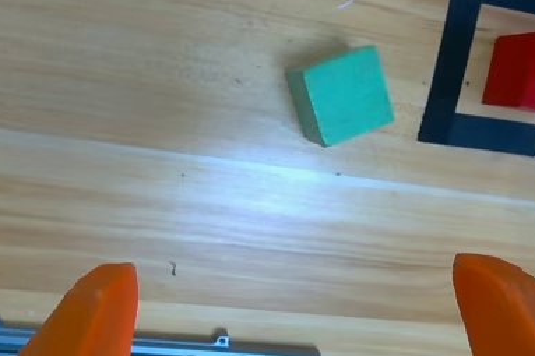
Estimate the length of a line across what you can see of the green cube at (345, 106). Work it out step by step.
Actual size ≈ 4.1 cm
Opposite edges: (329, 57), (355, 135)
Size in the image = √((355 − 329)² + (135 − 57)²) = 82 px
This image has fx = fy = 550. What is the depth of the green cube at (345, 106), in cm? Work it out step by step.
Distance from the camera = focal length × actual size / size in the image = 550 × 4.1 / 82 = 27.5 cm
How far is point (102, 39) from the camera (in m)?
0.287
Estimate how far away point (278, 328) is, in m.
0.355
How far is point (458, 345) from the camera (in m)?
0.384
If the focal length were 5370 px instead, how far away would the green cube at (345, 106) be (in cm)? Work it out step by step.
Distance from the camera = focal length × actual size / size in the image = 5370 × 4.1 / 82 = 268.5 cm
